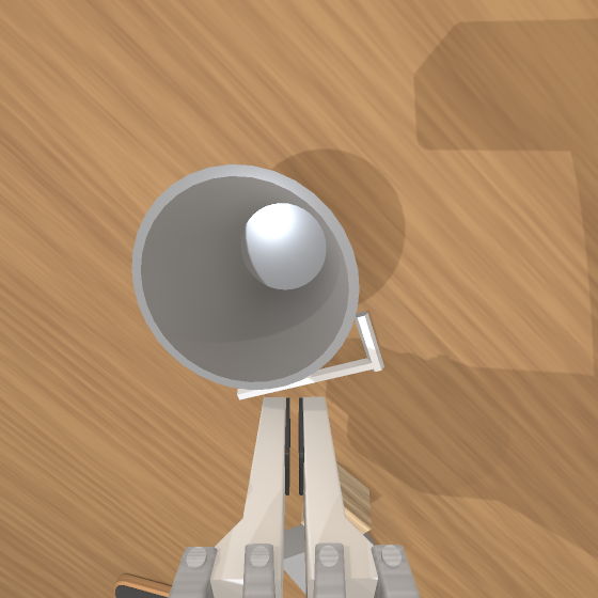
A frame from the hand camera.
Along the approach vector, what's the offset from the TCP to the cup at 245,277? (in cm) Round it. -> approx. 6 centimeters
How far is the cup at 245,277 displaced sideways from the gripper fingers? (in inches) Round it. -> 1 inch to the left
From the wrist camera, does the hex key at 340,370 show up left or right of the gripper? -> right
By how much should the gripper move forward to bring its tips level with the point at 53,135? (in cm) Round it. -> approx. 9 centimeters
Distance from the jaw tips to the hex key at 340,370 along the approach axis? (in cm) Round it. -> approx. 5 centimeters
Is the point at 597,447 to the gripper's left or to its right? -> right
